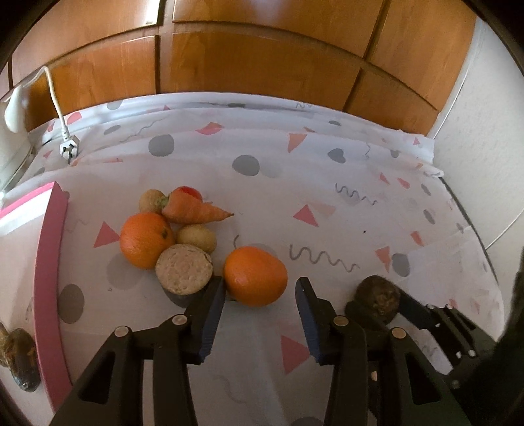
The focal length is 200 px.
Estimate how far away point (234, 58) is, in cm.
24.7
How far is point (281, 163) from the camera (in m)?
0.226
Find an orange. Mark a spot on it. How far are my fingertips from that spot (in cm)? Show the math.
Where the fingertips would meet: pixel (259, 280), depth ≈ 13.1 cm
Orange: pixel (255, 277), depth ≈ 10.7 cm
Forward = object depth − fingertip depth = 10.7 − 13.1 = -2.4 cm
Right of the fingertips ≈ -0.2 cm
Down from the fingertips ≈ -0.8 cm
Distance = √(forward² + right² + down²) = √((-2.4)² + (-0.2)² + (-0.8)²) = 2.5 cm
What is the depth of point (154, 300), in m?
0.114
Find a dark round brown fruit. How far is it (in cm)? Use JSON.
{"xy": [377, 293], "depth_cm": 12.9}
